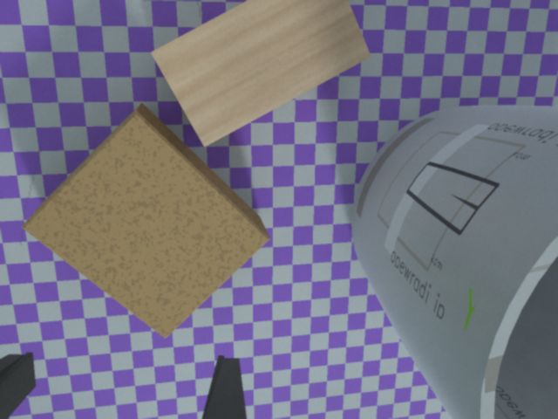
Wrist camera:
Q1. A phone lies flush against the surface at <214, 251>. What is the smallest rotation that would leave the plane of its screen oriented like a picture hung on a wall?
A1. 90 degrees

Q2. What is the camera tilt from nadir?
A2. 20 degrees

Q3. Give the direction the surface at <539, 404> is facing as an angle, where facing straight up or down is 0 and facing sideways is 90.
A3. 86 degrees

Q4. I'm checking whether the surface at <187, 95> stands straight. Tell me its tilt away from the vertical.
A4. 90 degrees

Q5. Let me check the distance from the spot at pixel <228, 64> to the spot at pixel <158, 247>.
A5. 6.4 centimetres

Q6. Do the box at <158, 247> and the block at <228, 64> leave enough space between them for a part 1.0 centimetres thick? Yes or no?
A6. No

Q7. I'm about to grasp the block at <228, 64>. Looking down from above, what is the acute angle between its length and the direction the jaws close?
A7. 28 degrees

